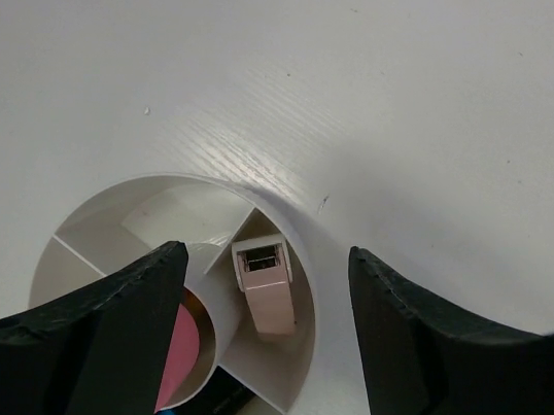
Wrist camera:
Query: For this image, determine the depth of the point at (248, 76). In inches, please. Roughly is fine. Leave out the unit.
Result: 11
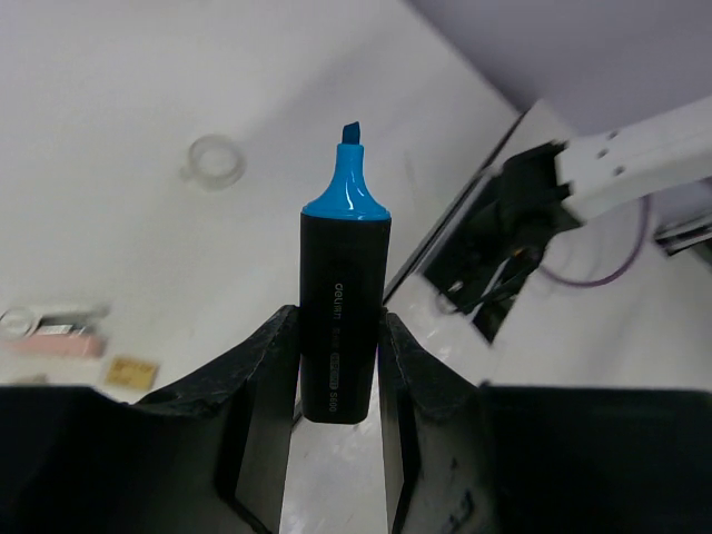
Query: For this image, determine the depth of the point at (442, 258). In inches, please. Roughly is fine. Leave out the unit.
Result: 20
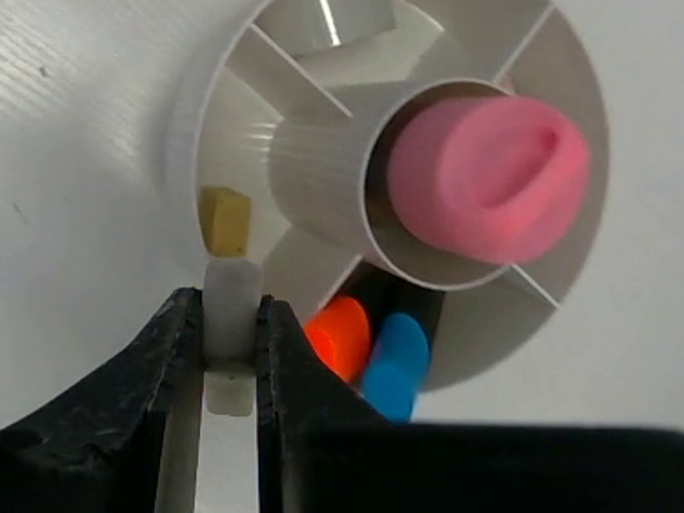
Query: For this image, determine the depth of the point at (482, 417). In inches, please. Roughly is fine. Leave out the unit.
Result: 15
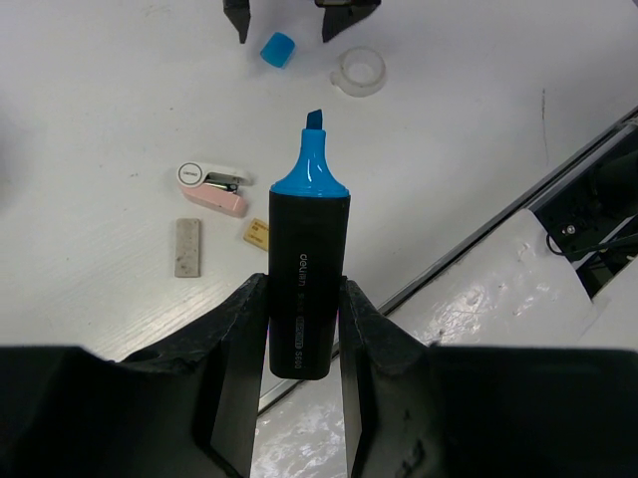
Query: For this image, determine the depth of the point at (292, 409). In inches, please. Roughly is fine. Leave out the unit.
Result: 14
